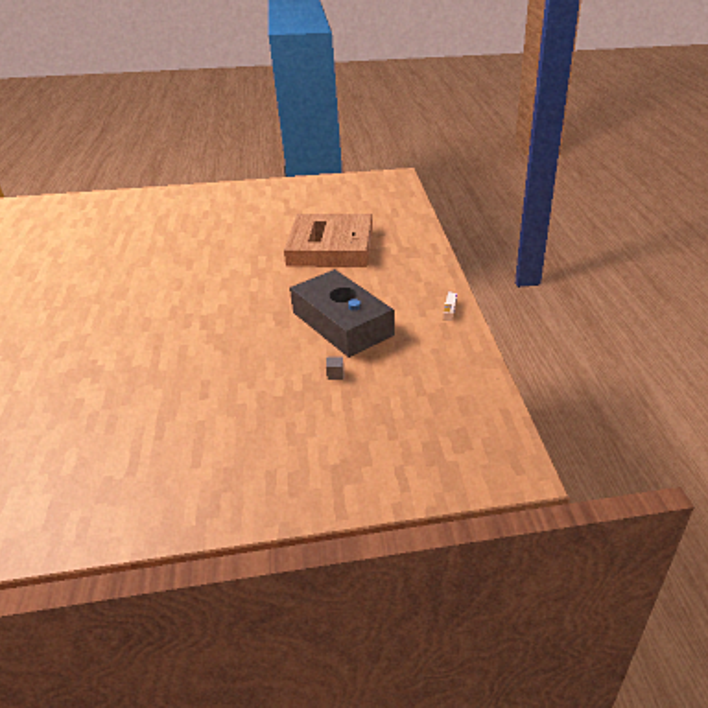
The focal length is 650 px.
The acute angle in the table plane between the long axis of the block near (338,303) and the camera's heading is 33 deg.
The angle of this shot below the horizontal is 38 deg.
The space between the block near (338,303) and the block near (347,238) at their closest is 8 centimeters.
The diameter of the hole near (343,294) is 4 centimeters.
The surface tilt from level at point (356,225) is 0 deg.
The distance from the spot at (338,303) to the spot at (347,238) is 22 centimeters.
